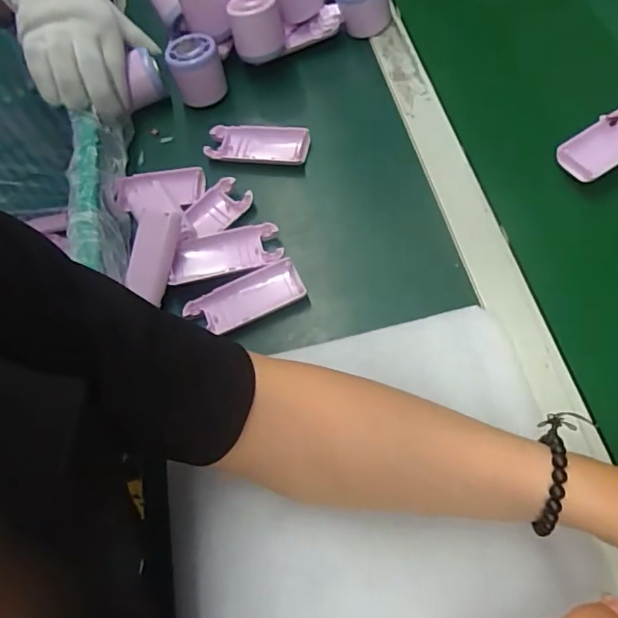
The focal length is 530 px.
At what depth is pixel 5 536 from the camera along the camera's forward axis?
217 millimetres

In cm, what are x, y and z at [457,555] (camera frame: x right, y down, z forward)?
(9.6, 15.9, 34.0)

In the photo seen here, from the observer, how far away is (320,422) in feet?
1.089

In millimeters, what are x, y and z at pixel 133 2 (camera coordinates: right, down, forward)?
(-256, -446, 772)

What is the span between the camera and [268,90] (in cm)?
60.0

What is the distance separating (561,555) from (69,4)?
2.081 ft

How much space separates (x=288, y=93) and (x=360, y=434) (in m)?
0.418

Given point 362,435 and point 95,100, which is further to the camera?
point 95,100

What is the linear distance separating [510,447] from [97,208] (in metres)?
0.381

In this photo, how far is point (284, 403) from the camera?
1.107ft

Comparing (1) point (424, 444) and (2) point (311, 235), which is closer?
(1) point (424, 444)

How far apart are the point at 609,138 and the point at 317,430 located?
1.236 feet

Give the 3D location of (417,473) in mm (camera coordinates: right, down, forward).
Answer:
(67, 102, 326)

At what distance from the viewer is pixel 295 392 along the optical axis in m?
0.342

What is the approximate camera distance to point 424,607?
337mm

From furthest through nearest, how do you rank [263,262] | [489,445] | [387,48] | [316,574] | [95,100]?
[387,48]
[95,100]
[263,262]
[316,574]
[489,445]

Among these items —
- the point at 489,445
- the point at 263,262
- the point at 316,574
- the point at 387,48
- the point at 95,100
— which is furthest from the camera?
the point at 387,48

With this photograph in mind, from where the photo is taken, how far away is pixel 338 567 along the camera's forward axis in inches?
13.87

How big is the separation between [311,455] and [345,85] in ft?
1.375

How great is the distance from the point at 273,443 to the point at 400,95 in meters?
0.400

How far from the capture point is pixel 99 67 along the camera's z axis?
531 mm

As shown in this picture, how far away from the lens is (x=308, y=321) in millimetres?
462
